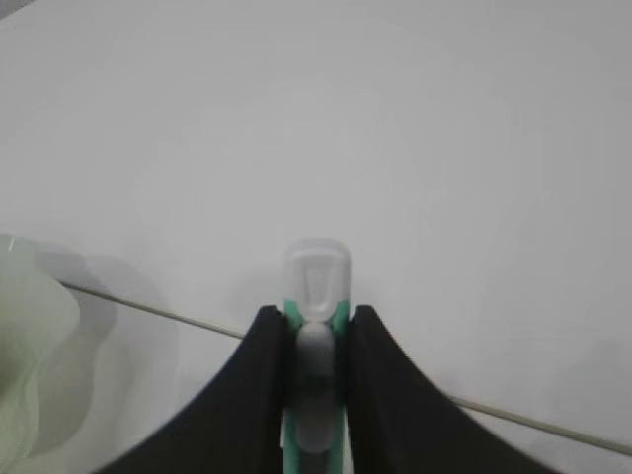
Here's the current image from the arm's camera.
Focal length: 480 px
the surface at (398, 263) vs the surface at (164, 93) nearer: the surface at (398, 263)
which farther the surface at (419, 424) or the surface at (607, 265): the surface at (607, 265)
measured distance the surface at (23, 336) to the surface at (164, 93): 12.4 in
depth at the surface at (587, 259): 12.8 in
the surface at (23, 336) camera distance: 11.8 in
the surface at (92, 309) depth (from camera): 13.1 in
